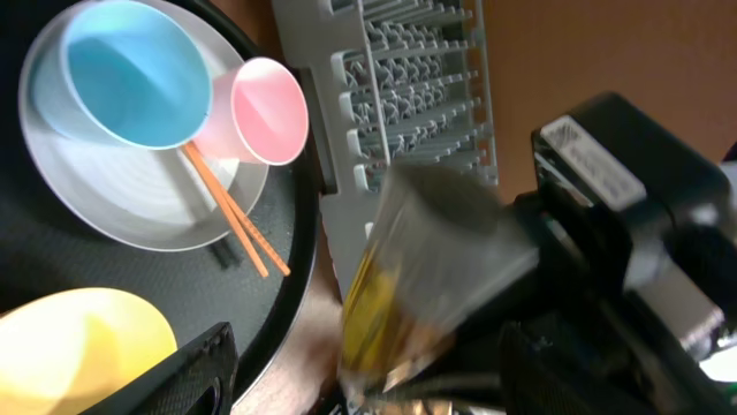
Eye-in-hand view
**If you stood in front of the camera, facing it, which way, right or left, would you turn your head to look straight at the yellow bowl at (85, 338)?**
right

**What sign is the pale round plate at (131, 189)'s horizontal offset from centre if leftward counts as positive, positive or negative?**
positive

**Could the gripper sweep through the whole left half of the photo and hit the part of the round black tray at (203, 284)?**
yes

